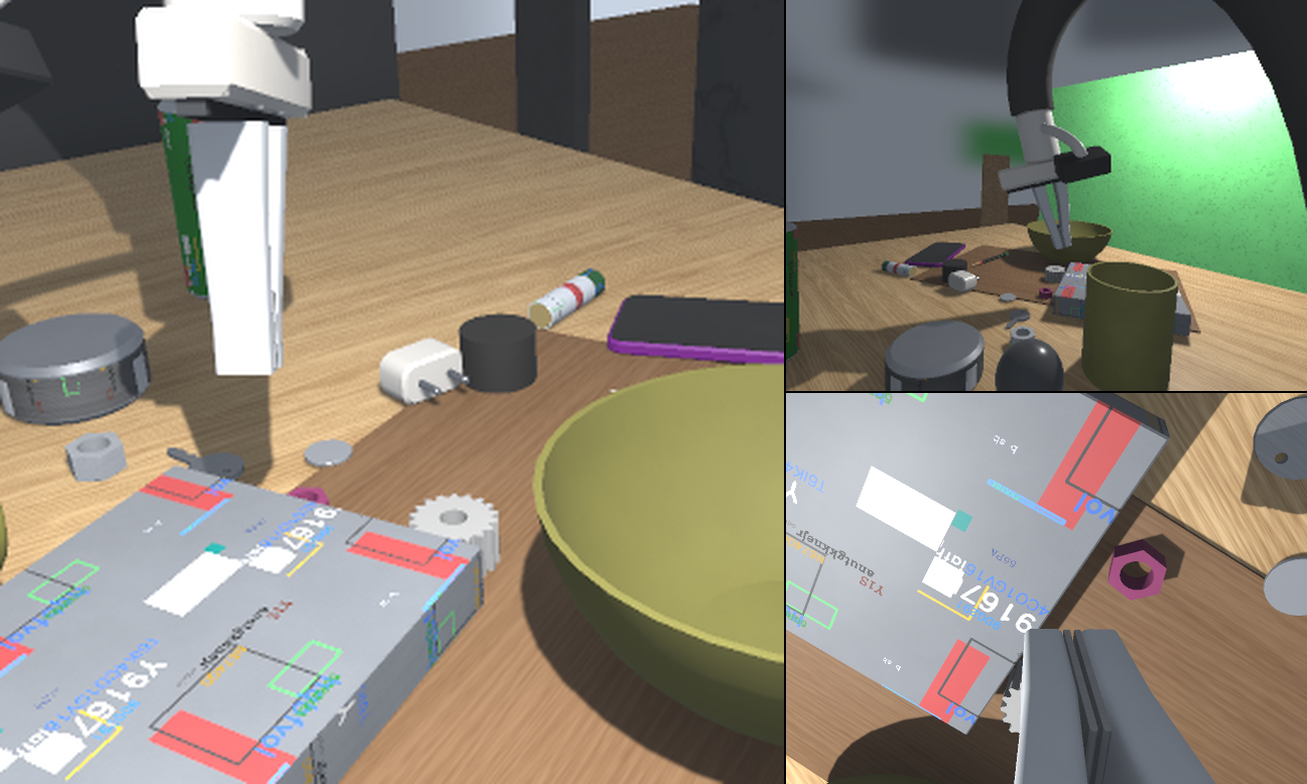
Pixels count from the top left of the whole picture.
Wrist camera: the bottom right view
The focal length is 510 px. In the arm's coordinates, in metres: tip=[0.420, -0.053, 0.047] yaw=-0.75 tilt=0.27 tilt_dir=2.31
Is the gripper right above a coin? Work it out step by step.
Coin: at (1299, 585)
Where the gripper would land: (1083, 563)
Gap right in the image ≈ 0.077 m
Gap up in the image ≈ -0.011 m
Image right, in the arm's axes = (cos(yaw), sin(yaw)) = (cos(-0.75), sin(-0.75)) = (0.732, -0.682)
Image up, in the arm's axes = (-sin(yaw), cos(yaw)) = (0.682, 0.732)
Move = gap right × image right + gap up × image up = 0.077 × (0.732, -0.682) + (-0.011) × (0.682, 0.732) = (0.049, -0.061) m
New position = tip + move = (0.420, -0.053) + (0.049, -0.061) = (0.469, -0.114) m
Distance to move = √(0.049² + (-0.061)²) = 0.078 m
Lined up (within 0.02 m)? 0.078 ≥ 0.02, so no
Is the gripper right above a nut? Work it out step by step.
Nut: at (1142, 582)
Where the gripper would land: (1083, 563)
Gap right in the image ≈ 0.022 m
Gap up in the image ≈ -0.016 m
Image right, in the arm's axes = (cos(yaw), sin(yaw)) = (cos(-0.75), sin(-0.75)) = (0.732, -0.682)
Image up, in the arm's axes = (-sin(yaw), cos(yaw)) = (0.682, 0.732)
Move = gap right × image right + gap up × image up = 0.022 × (0.732, -0.682) + (-0.016) × (0.682, 0.732) = (0.005, -0.027) m
New position = tip + move = (0.420, -0.053) + (0.005, -0.027) = (0.425, -0.080) m
Distance to move = √(0.005² + (-0.027)²) = 0.027 m
Lined up (within 0.02 m)? 0.027 ≥ 0.02, so no
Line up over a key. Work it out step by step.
Key: at (1297, 438)
Where the gripper would land: (1083, 563)
Gap right in the image ≈ 0.064 m
Gap up in the image ≈ 0.043 m
Image right, in the arm's axes = (cos(yaw), sin(yaw)) = (cos(-0.75), sin(-0.75)) = (0.732, -0.682)
Image up, in the arm's axes = (-sin(yaw), cos(yaw)) = (0.682, 0.732)
Move = gap right × image right + gap up × image up = 0.064 × (0.732, -0.682) + 0.043 × (0.682, 0.732) = (0.076, -0.012) m
New position = tip + move = (0.420, -0.053) + (0.076, -0.012) = (0.496, -0.065) m
Distance to move = √(0.076² + (-0.012)²) = 0.077 m
Lined up to begin with (within 0.02 m)? 0.077 ≥ 0.02, so no
